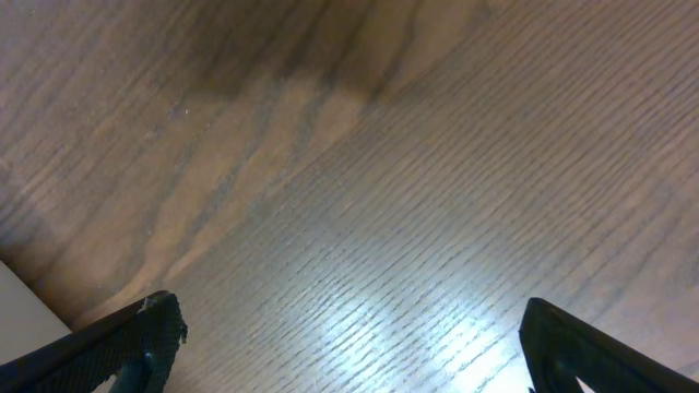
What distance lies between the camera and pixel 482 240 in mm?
188

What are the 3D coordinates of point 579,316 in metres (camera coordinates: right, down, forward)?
(0.129, 0.067, 0.194)

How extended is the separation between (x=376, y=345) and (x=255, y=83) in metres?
0.16

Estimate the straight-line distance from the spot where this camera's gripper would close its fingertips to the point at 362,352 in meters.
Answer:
0.12

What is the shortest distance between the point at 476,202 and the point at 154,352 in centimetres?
15.5

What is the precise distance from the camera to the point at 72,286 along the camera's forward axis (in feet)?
0.66

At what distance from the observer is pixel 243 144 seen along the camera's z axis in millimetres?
183

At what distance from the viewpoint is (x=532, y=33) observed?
16.8 cm

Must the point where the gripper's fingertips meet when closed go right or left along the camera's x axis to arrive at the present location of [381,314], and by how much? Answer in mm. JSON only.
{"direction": "right", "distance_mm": 20}

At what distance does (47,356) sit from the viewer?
63mm

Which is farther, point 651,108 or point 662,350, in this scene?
point 662,350

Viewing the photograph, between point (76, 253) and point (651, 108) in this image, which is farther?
point (76, 253)

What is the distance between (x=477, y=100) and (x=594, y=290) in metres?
0.12

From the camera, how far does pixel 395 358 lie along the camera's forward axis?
20.3cm

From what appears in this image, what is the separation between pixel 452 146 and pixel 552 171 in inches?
2.08

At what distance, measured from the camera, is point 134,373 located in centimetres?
8.0

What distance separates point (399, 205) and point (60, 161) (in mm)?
182

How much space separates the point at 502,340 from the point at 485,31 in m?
0.16

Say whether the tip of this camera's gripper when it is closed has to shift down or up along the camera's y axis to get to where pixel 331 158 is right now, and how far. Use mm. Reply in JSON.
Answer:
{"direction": "up", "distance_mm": 53}

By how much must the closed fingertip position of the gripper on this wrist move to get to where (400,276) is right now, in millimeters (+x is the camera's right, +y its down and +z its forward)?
(30, 10, 98)

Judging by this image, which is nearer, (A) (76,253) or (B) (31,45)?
(B) (31,45)

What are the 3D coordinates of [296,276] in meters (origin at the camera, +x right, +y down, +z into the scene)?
(-0.027, 0.045, 0.195)

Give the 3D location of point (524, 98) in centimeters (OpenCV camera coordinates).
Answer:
(8.8, -4.8, 17.4)

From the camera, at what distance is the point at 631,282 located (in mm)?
189

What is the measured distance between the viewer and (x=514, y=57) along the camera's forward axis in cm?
17.1
